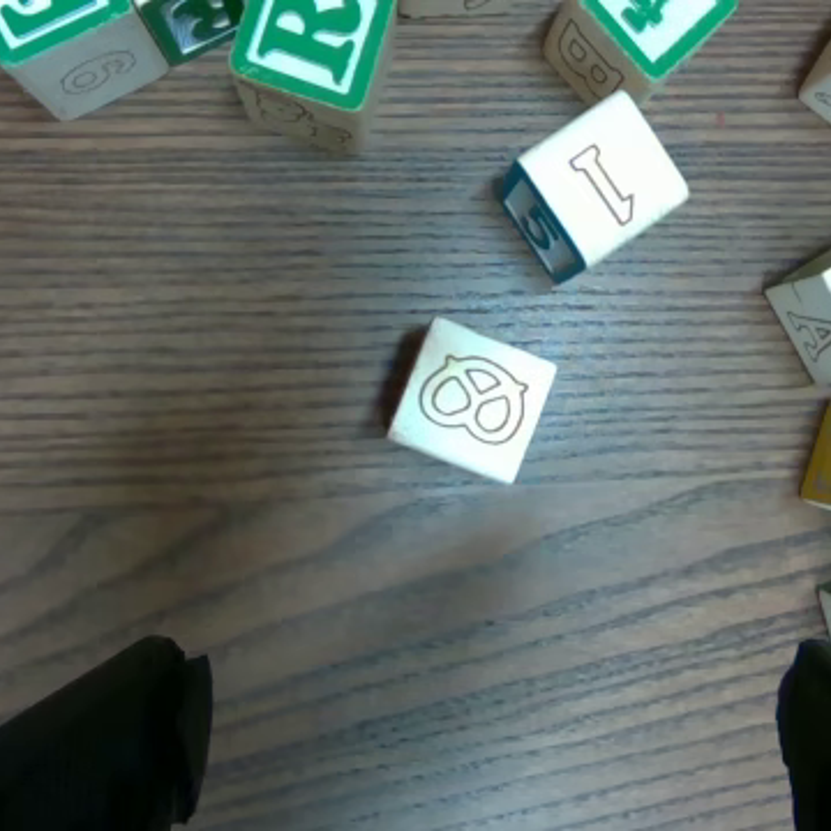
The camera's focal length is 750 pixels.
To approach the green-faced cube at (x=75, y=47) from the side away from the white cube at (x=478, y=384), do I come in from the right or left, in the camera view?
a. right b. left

b

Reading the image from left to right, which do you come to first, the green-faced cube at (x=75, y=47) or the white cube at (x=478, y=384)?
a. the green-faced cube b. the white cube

a

